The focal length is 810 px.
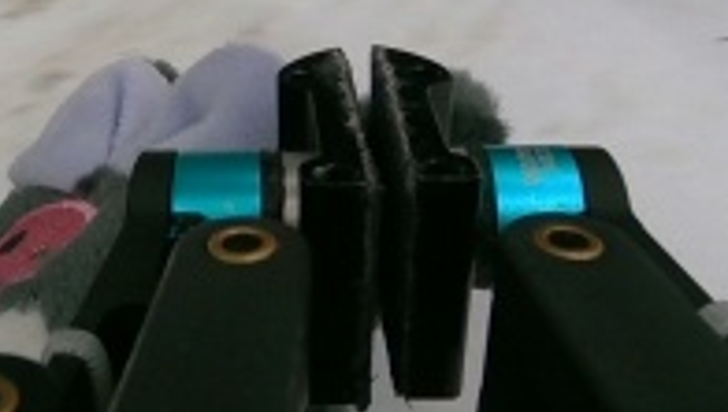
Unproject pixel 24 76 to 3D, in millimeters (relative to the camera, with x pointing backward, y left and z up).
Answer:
(-191, 84, 32)

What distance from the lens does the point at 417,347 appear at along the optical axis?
95mm

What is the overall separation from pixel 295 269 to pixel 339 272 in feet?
0.06

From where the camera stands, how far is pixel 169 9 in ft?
0.65

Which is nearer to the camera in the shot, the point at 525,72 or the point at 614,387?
the point at 614,387

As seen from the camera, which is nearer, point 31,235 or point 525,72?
point 31,235

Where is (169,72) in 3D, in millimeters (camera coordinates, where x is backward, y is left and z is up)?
(-185, 46, 31)

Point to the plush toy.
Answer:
(68,220)

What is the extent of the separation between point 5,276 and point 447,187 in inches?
4.21

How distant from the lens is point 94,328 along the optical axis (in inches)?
2.95

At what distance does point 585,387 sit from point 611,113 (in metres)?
0.12

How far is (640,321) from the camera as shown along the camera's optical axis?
2.69 inches

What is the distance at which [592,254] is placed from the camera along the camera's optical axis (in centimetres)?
7.7

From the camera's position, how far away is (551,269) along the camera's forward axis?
0.07m

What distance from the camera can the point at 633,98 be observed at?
0.17m

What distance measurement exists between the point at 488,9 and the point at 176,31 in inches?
2.97

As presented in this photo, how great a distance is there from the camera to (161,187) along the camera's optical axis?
90 millimetres

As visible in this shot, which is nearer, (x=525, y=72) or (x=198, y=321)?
(x=198, y=321)
